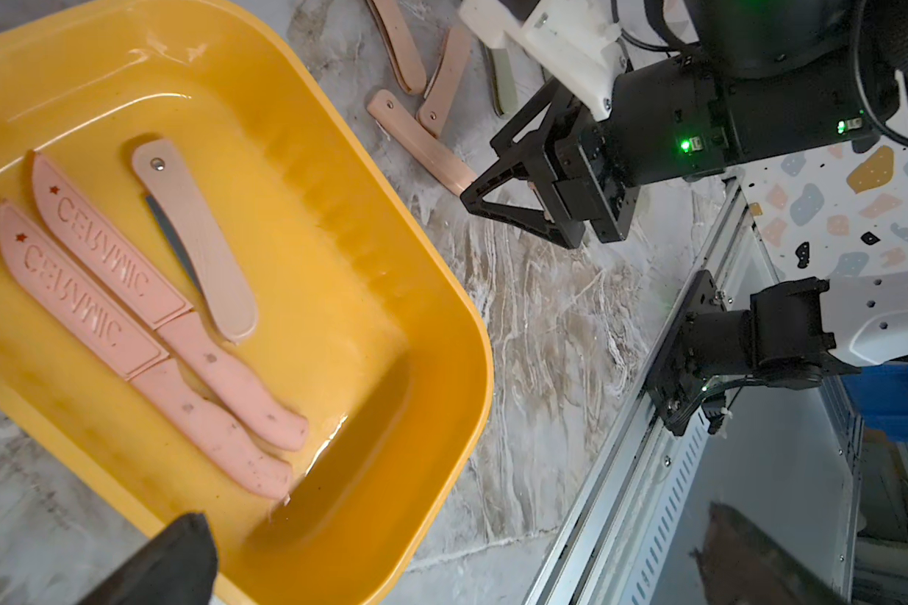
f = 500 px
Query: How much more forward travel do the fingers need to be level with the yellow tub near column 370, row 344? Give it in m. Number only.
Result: 0.18
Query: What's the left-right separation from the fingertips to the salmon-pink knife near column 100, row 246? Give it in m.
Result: left: 0.16
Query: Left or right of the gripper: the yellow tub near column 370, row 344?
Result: left
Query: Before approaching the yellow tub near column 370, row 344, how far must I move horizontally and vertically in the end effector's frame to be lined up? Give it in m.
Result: left: 0.05, down: 0.09
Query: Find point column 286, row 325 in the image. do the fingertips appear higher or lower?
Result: lower
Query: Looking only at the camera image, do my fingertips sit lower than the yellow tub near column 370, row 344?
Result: yes
